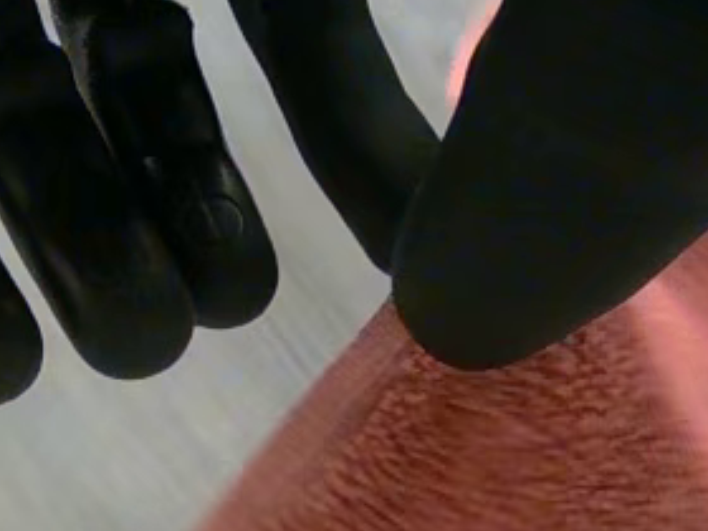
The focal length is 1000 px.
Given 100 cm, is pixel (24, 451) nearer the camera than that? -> yes
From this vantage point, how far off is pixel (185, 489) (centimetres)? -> 62 cm
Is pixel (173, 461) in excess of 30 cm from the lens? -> yes
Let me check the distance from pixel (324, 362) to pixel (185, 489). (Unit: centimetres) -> 12 cm
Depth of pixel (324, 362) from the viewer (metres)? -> 0.66 m
